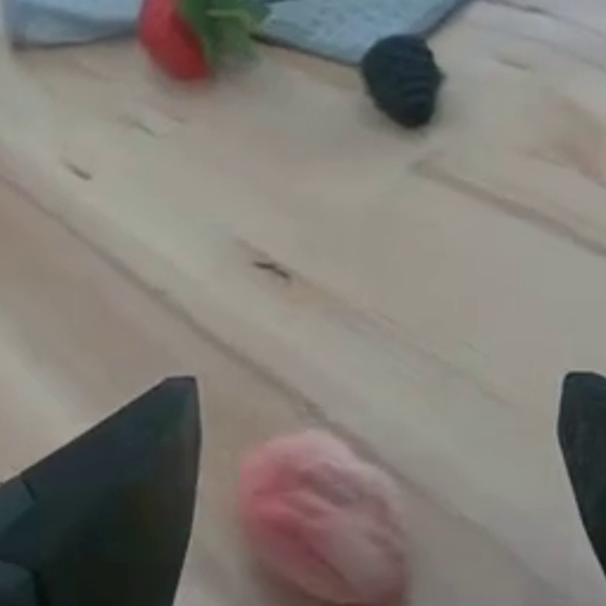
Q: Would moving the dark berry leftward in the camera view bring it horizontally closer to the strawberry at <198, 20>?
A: Yes
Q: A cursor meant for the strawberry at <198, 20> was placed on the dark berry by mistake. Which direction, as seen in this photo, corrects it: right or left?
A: Left
